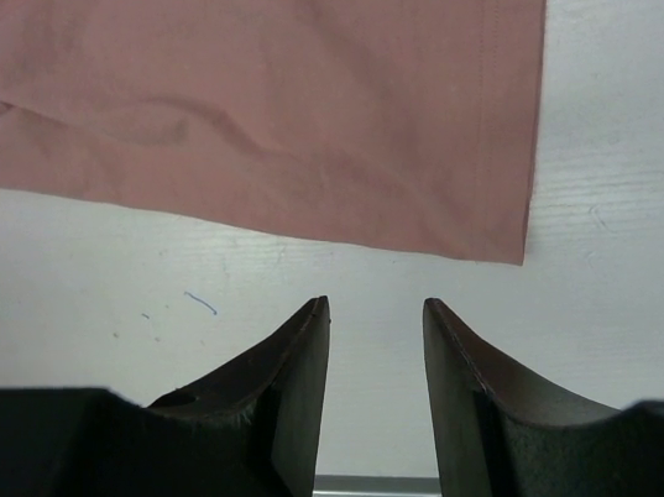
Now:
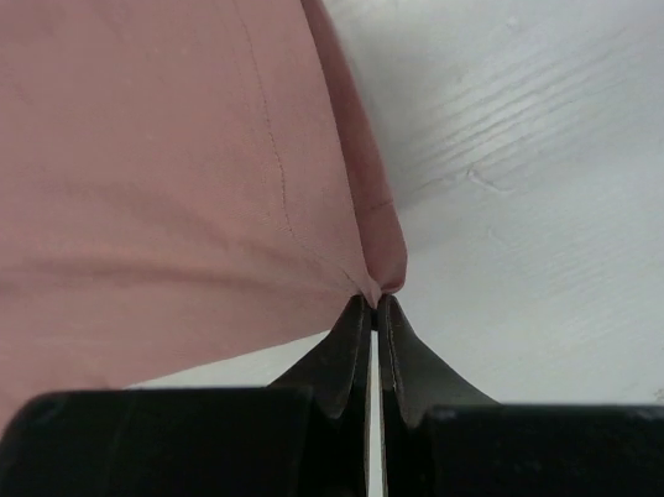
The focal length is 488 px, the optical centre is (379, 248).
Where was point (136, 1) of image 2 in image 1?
[428, 4]
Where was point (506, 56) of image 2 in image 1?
[655, 139]
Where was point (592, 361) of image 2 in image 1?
[616, 391]
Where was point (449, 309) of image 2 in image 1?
[529, 304]
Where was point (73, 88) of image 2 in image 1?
[354, 41]
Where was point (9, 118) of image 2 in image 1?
[300, 42]
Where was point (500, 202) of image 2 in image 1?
[603, 239]
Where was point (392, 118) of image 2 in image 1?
[557, 149]
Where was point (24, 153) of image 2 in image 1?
[294, 69]
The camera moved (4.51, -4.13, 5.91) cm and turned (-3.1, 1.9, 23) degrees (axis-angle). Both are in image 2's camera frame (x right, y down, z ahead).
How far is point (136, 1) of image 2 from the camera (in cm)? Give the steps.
In image 1: (428, 4)
Lens distortion: small
With the camera's turn undone = (428, 4) rotated by (3.1, -1.9, -23) degrees = (306, -26)
Parallax in x = 306 - 136 = 170 px
Pixels from centre = 306 - 379 = -73 px
Depth = (focal length · move right - pixels from centre · move ahead) / parallax = (488 · 4.51 - (-73) · 5.91) / 170 = (2200.88 - (-431.43)) / 170 = 2632.31 / 170 = 15.5 cm
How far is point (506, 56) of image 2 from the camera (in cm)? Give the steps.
In image 1: (655, 139)
Lens distortion: small
With the camera's turn undone = (655, 139) rotated by (3.1, -1.9, -23) degrees = (570, 17)
Parallax in x = 570 - 506 = 64 px
Pixels from centre = 570 - 379 = 191 px
Depth = (focal length · move right - pixels from centre · move ahead) / parallax = (488 · 4.51 - 191 · 5.91) / 64 = (2200.88 - 1128.81) / 64 = 1072.07 / 64 = 16.8 cm
